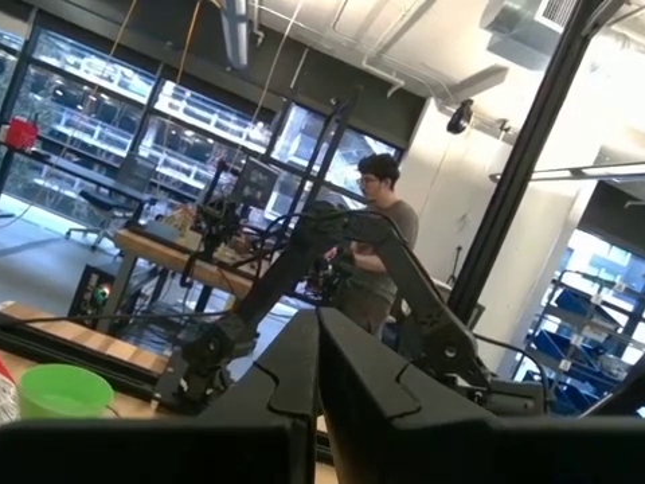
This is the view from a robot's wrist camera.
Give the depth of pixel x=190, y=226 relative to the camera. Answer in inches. 85.9 in.
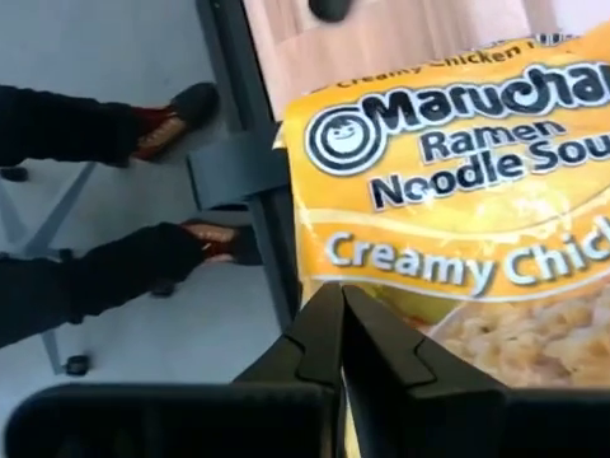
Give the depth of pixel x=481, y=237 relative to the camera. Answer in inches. 4.2 in.
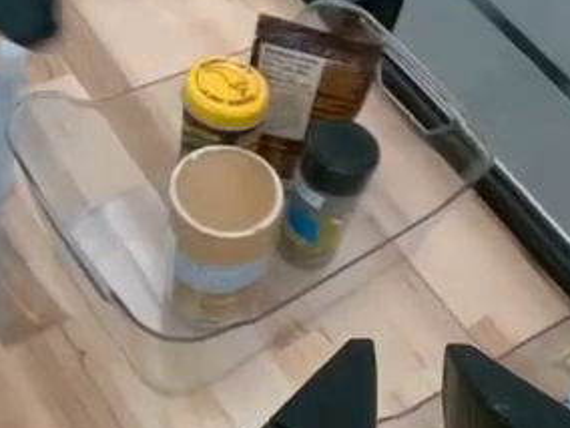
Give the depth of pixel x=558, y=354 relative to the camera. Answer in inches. 17.9 in.
